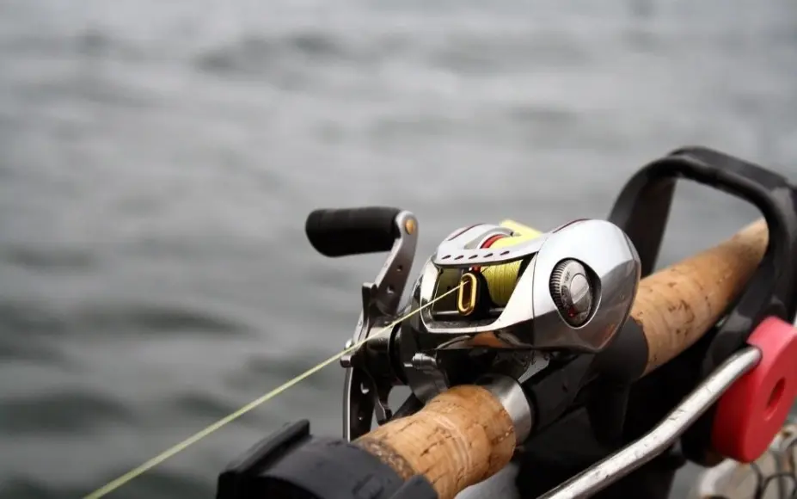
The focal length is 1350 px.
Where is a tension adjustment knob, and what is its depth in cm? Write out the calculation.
Position in the image: (572, 292)
Edges: (565, 260), (579, 325)
Size in pixels = sqrt((579 - 565)^2 + (325 - 260)^2) = 66 px
Actual size ≈ 1.9 cm
Distance = focal length * actual size / size in pixels = 1350 * 1.9 / 66 = 38.9 cm
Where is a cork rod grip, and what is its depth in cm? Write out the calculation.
Position in the image: (695, 293)
Edges: (645, 369), (765, 226)
Size in pixels = sqrt((765 - 645)^2 + (369 - 226)^2) = 187 px
Actual size ≈ 6.6 cm
Distance = focal length * actual size / size in pixels = 1350 * 6.6 / 187 = 47.6 cm
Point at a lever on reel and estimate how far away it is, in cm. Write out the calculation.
Position in the image: (374, 301)
Edges: (369, 208), (369, 428)
Size in pixels = 428 - 208 = 220 px
Actual size ≈ 7.7 cm
Distance = focal length * actual size / size in pixels = 1350 * 7.7 / 220 = 47.2 cm
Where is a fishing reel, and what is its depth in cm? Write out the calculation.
Position in the image: (474, 303)
Edges: (358, 323), (639, 277)
Size in pixels = sqrt((639 - 358)^2 + (323 - 277)^2) = 285 px
Actual size ≈ 8.4 cm
Distance = focal length * actual size / size in pixels = 1350 * 8.4 / 285 = 39.8 cm
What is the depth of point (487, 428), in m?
0.380
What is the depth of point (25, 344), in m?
0.640
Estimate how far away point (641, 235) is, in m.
0.524
